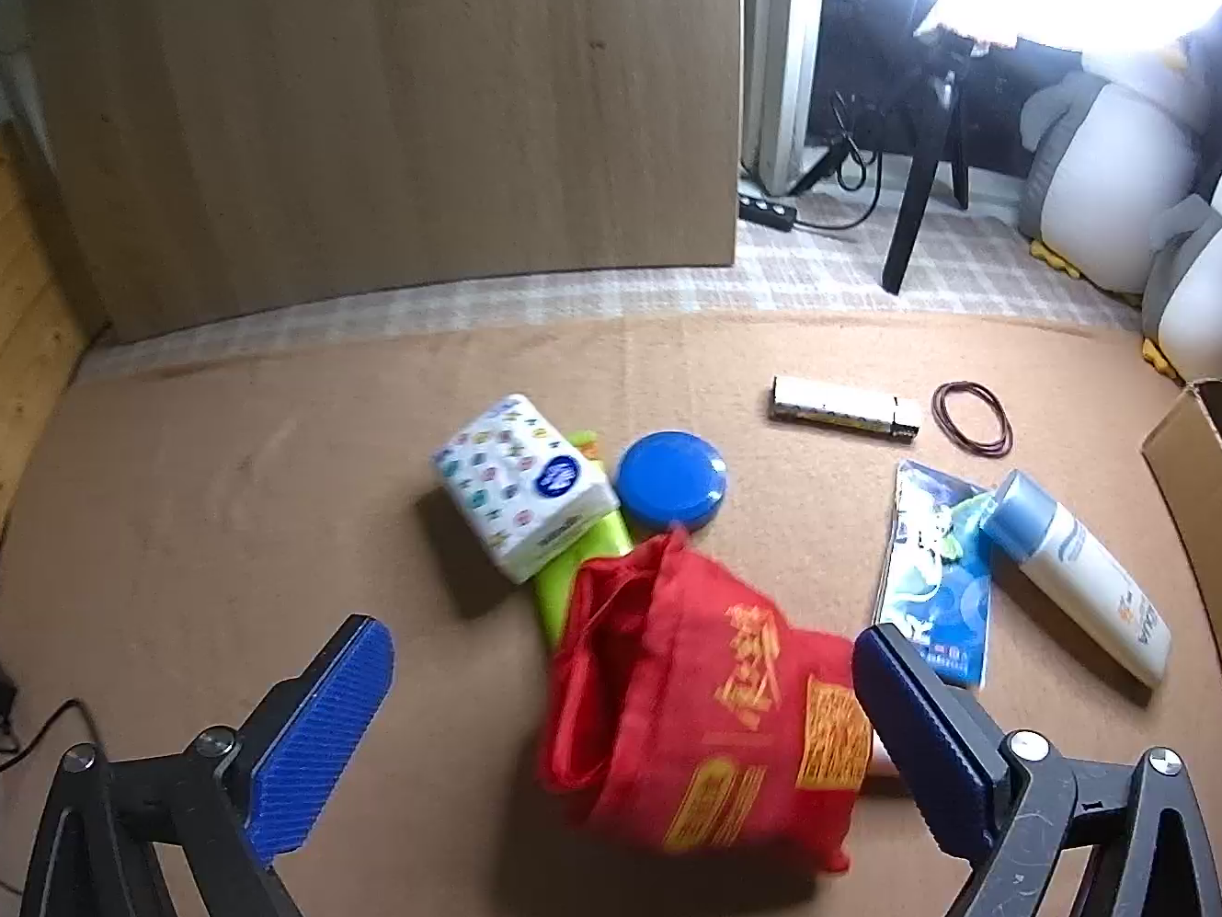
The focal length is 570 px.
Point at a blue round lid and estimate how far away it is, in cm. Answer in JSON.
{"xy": [673, 474], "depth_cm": 26.1}
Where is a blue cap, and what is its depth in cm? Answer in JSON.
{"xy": [1021, 511], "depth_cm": 21.9}
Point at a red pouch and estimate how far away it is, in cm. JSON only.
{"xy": [699, 723], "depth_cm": 15.0}
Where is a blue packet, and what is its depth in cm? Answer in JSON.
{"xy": [933, 599], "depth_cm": 22.2}
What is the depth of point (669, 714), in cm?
15.0
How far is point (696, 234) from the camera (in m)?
0.354
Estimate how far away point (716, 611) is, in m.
0.170
